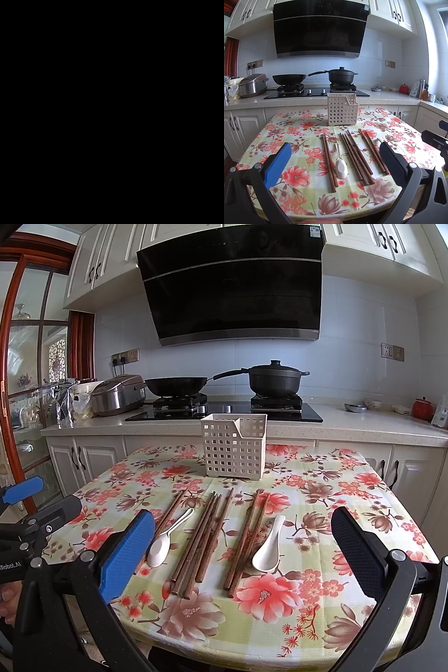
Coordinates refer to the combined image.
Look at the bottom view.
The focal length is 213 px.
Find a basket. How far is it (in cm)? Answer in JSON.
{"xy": [233, 450], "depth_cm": 50.1}
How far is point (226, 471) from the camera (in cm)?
52.5
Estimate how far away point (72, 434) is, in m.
0.832
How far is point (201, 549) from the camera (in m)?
0.296
